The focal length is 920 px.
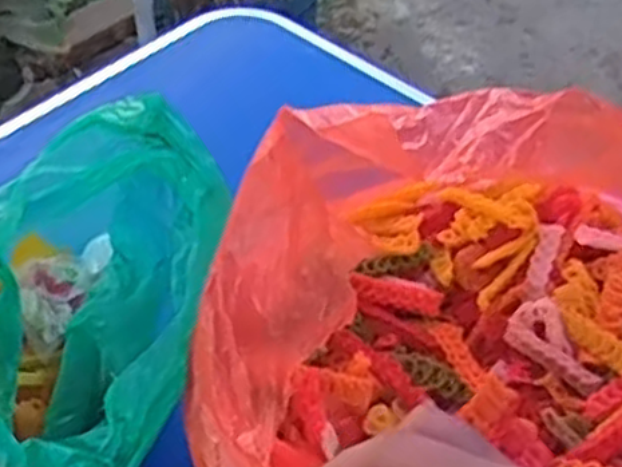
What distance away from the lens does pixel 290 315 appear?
1.374 ft

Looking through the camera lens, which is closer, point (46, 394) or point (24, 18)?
point (46, 394)

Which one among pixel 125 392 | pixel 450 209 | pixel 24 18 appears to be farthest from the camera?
pixel 24 18

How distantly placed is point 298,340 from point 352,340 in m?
0.089

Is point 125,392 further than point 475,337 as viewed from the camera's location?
No

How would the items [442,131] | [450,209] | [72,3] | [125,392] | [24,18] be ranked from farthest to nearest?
[72,3]
[24,18]
[450,209]
[125,392]
[442,131]

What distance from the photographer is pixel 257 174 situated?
0.409m

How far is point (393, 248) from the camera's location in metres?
0.528

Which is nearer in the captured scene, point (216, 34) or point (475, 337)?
point (475, 337)

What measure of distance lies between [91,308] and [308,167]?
0.170 m

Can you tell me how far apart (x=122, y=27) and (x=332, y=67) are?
1181mm

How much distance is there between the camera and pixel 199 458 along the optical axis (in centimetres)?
41.8

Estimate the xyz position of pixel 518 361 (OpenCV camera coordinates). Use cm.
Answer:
(10.9, 6.8, 48.3)

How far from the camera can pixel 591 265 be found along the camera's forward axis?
1.702ft

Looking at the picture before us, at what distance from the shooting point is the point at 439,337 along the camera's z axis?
19.55 inches

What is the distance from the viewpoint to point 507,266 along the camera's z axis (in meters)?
0.527

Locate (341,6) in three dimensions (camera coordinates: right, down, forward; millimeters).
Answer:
(68, -499, 2018)

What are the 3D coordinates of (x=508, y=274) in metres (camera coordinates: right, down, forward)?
(0.113, 0.024, 0.524)

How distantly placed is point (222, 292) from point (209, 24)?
0.474m

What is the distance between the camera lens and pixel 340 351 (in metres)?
0.491

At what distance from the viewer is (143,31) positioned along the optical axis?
1749 mm

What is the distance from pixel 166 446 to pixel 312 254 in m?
0.121

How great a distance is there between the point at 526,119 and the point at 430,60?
1.606m
